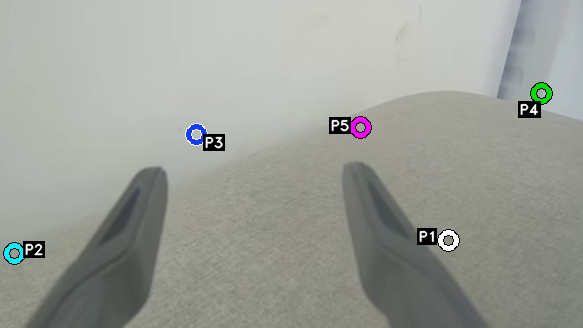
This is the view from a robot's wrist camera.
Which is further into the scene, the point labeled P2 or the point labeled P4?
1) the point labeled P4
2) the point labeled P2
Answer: 1)
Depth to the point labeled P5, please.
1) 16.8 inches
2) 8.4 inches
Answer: 1)
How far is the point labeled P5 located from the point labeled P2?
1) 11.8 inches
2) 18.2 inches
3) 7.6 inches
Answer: 1)
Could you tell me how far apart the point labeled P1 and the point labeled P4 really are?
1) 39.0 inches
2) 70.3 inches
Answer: 1)
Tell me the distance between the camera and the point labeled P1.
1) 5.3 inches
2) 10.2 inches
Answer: 2)
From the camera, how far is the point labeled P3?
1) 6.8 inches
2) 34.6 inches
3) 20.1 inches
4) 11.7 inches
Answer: 3)
